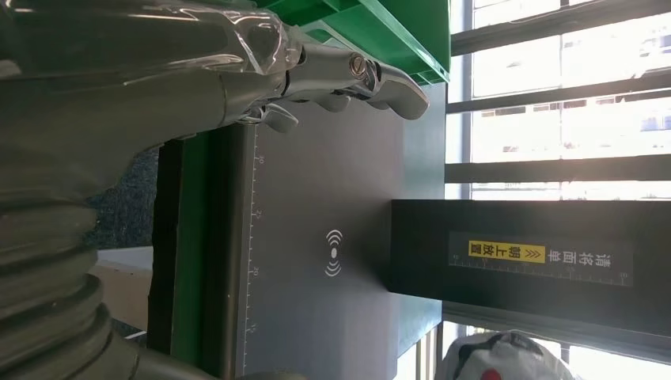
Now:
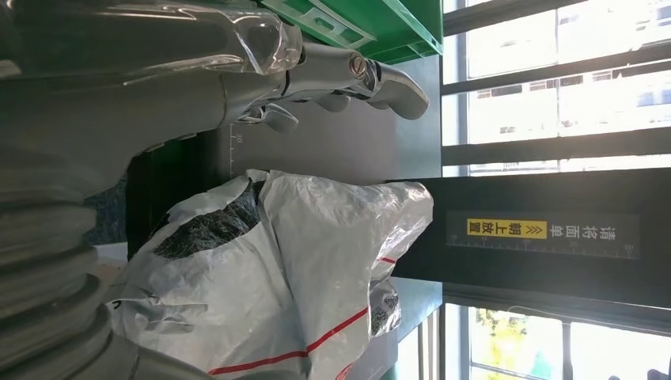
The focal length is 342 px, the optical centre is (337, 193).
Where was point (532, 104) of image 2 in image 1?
[536, 125]
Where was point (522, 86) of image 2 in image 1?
[526, 107]
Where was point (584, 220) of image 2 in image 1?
[582, 246]
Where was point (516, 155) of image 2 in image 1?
[517, 175]
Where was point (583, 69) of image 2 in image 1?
[586, 93]
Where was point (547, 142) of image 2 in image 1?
[549, 164]
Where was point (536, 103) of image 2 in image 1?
[539, 123]
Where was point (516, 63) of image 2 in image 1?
[520, 85]
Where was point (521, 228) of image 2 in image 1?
[520, 251]
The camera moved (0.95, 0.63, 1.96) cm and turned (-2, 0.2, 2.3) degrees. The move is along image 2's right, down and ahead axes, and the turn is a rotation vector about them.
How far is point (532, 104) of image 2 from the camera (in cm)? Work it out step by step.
Same point in image 1: (536, 125)
Lens distortion: small
With the camera's turn undone = (536, 125) rotated by (2, -0.2, -2.3) degrees = (533, 105)
Shift in x = 533 - 532 = 1 px, too small to triangulate
Depth ~ 279.0 cm
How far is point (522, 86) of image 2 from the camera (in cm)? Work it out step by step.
Same point in image 1: (526, 107)
Lens distortion: small
With the camera's turn undone = (526, 107) rotated by (2, -0.2, -2.3) degrees = (522, 87)
Shift in y = 87 - 86 = 1 px, too small to triangulate
Depth ~ 283.7 cm
